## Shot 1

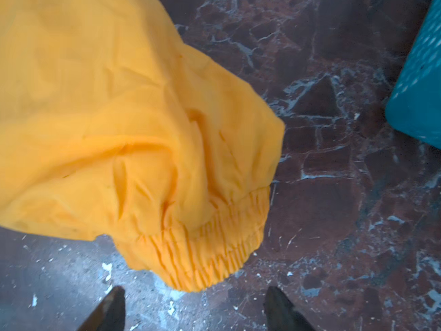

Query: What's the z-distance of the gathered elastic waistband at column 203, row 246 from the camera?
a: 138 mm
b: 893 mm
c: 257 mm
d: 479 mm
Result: a
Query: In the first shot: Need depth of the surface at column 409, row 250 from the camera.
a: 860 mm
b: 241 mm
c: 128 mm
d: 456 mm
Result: b
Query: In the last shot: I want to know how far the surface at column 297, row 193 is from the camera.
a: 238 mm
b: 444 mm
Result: a
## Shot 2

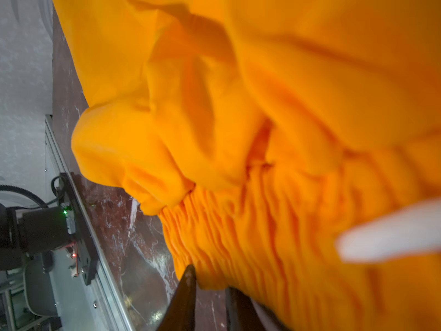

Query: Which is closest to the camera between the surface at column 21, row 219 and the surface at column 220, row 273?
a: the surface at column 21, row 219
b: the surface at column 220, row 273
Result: b
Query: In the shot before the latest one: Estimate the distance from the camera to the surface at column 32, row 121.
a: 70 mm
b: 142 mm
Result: b
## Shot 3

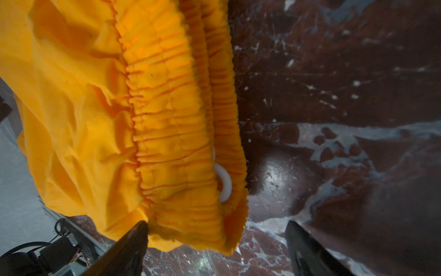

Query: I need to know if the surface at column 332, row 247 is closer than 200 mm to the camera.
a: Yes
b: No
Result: a
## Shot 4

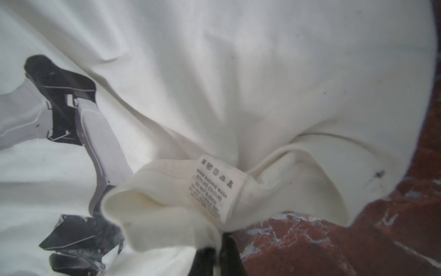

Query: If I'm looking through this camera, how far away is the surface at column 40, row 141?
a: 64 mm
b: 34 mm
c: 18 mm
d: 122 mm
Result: d
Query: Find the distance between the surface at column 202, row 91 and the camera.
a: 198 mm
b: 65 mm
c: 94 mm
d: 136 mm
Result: c
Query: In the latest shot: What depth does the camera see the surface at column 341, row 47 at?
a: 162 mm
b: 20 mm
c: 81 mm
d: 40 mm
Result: c
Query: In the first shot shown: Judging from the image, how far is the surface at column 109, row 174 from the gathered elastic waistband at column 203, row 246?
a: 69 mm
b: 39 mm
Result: a
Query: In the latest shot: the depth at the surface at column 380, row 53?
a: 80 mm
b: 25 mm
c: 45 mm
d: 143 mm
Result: a
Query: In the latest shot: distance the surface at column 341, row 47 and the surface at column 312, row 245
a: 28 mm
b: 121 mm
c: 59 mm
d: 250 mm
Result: b
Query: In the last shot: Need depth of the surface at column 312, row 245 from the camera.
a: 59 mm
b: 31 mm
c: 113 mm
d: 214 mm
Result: c
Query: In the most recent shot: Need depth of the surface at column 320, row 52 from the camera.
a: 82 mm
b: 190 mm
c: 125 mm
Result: a
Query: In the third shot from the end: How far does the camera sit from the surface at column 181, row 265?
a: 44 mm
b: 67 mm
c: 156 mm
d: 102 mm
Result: d
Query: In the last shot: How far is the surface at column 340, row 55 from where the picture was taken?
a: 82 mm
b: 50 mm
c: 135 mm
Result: a
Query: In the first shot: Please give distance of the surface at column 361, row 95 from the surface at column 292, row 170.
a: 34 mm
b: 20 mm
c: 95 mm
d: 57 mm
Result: c
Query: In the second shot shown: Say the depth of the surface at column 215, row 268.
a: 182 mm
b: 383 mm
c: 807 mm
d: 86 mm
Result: d
